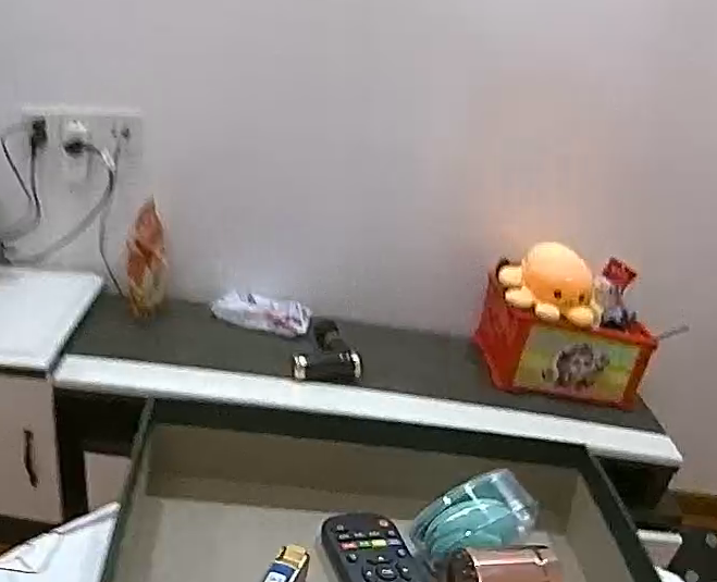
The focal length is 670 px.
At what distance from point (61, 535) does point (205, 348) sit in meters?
0.868

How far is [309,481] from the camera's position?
385mm

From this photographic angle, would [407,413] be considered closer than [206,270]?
Yes

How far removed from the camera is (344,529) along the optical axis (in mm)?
355

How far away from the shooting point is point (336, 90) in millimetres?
1266

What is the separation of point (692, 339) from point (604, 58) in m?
0.706

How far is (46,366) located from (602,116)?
46.45 inches

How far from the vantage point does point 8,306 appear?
1153 mm

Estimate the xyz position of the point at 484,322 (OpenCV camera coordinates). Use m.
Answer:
(0.269, 0.059, 1.418)

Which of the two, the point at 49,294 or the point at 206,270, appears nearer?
the point at 49,294

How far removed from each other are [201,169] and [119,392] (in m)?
0.491

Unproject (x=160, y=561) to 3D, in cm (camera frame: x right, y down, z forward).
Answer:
(-10.3, 14.1, 31.9)

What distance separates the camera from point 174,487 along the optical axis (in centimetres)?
36.9

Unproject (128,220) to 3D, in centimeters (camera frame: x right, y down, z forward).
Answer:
(-45.8, -15.6, 131.3)

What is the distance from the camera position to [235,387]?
1.081 meters

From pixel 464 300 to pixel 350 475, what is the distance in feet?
3.570

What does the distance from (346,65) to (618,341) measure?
28.81 inches

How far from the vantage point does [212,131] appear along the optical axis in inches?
50.05

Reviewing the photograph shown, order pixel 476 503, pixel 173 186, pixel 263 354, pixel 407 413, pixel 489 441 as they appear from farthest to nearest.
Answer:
pixel 173 186, pixel 263 354, pixel 407 413, pixel 489 441, pixel 476 503

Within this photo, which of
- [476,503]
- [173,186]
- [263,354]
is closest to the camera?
[476,503]

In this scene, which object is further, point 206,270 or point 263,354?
point 206,270

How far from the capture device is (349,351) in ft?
3.996

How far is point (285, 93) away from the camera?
49.50 inches
